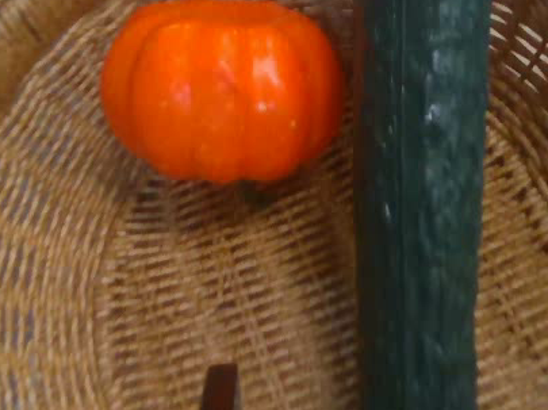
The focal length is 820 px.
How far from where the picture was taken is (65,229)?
313 millimetres

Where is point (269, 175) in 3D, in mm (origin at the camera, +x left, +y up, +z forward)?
(1, 10, 268)

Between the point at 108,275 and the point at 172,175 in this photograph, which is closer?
the point at 172,175

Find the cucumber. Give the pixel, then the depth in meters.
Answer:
[422,191], 0.223 meters

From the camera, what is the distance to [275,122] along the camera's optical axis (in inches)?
10.11

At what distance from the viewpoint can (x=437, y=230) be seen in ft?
0.731

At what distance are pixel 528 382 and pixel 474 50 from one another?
0.355 ft

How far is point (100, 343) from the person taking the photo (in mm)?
304

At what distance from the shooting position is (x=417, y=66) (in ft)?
0.730

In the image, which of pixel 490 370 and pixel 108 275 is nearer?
pixel 490 370

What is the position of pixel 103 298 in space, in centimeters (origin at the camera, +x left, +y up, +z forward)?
(6.5, -3.6, 31.0)

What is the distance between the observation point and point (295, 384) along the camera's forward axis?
0.282 metres

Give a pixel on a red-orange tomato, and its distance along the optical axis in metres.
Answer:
(222,88), 0.252 metres

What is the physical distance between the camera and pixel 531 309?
0.268 meters

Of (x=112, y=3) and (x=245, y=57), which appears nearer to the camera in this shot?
(x=245, y=57)

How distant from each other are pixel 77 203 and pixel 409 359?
0.153 metres

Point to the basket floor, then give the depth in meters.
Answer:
(173, 328), 0.300 meters

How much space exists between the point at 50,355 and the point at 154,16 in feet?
0.420

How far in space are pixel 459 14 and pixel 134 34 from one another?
10.4cm

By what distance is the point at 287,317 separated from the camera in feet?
0.954
